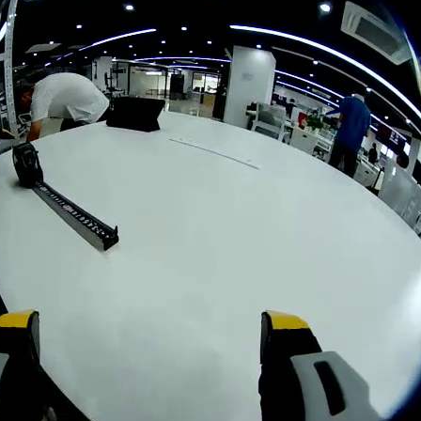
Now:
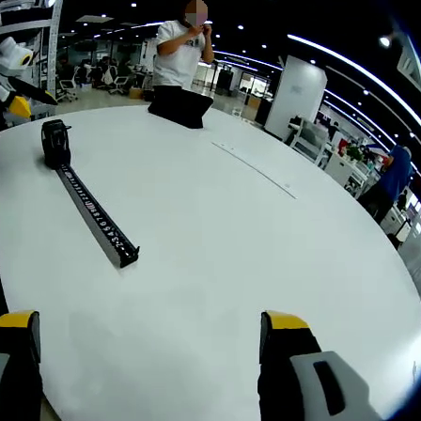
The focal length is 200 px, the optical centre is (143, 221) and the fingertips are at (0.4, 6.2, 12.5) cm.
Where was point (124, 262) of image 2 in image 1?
[107, 245]
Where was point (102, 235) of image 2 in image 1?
[83, 227]
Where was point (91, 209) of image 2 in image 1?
[69, 210]
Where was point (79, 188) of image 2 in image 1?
[55, 197]
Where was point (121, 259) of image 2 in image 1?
[104, 243]
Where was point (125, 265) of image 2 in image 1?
[108, 247]
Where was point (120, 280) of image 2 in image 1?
[105, 261]
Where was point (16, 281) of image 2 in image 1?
[10, 283]
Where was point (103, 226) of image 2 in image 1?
[83, 220]
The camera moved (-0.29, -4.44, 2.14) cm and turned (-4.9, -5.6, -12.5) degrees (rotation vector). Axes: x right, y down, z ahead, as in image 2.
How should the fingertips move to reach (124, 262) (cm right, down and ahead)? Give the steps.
In image 1: (107, 245)
Lens distortion: small
Corrected for the turn = (107, 245) rotated by (4.9, 5.6, 12.5) degrees = (124, 222)
Disparity in y = 222 - 262 = -40 px
Pixels from centre = 222 - 221 = 1 px
Depth = (focal length · move down - pixels from centre · move ahead) / disparity = (200 · (-4.44) - 1 · 2.14) / (-40) = (-888 - 2.14) / (-40) = -890.14 / (-40) = 22.3 cm
Right of the camera ≈ -2.2 cm
Down from the camera ≈ 4.7 cm
From the fingertips = (right, down, depth) - fingertips = (-2.2, 4.7, 22.3) - (0.4, 6.2, 12.5) = (-2.6, -1.5, 9.8) cm
Between the fingers? no
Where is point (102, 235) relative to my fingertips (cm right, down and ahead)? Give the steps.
In image 1: (83, 227)
Lens distortion: small
Corrected for the turn = (83, 227) rotated by (4.9, 5.6, 12.5) degrees = (105, 199)
Disparity in y = 199 - 235 = -36 px
Pixels from centre = 199 - 221 = -22 px
Depth = (focal length · move down - pixels from centre · move ahead) / disparity = (200 · (-4.44) - (-22) · 2.14) / (-36) = (-888 - (-47.08)) / (-36) = -840.92 / (-36) = 23.4 cm
Right of the camera = (x - centre x) · depth / focal length = (102 - 143) · 23.4 / 200 = -4.8 cm
Down from the camera = (y - centre y) · depth / focal length = (235 - 221) · 23.4 / 200 = 1.6 cm
From the fingertips = (right, down, depth) - fingertips = (-4.8, 1.6, 23.4) - (0.4, 6.2, 12.5) = (-5.2, -4.6, 10.9) cm
Between the fingers? no
